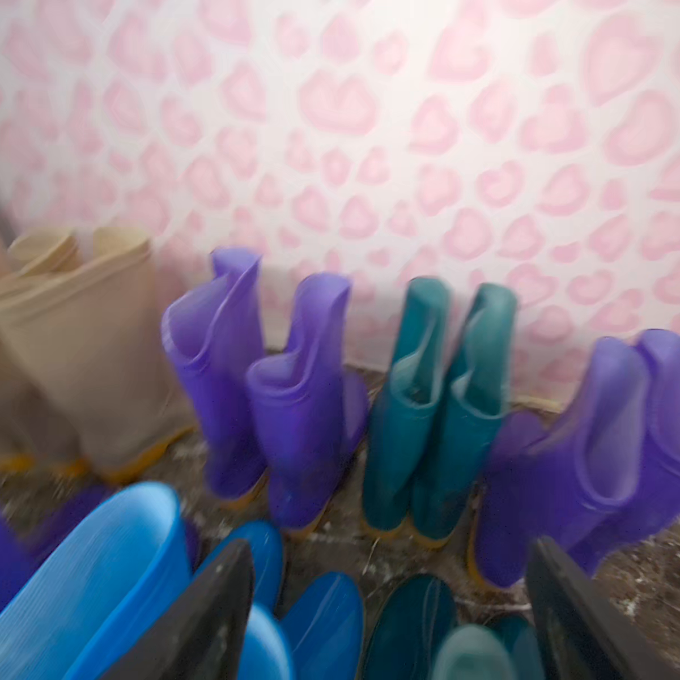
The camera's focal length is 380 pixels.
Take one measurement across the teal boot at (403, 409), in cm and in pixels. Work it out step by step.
Actual size ≈ 29.0 cm
Opposite edges: (368, 532), (442, 281)
Size in the image = √((442 − 368)² + (532 − 281)²) = 262 px
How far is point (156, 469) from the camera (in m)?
0.499
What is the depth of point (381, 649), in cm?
36.3
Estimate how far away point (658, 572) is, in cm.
48.1
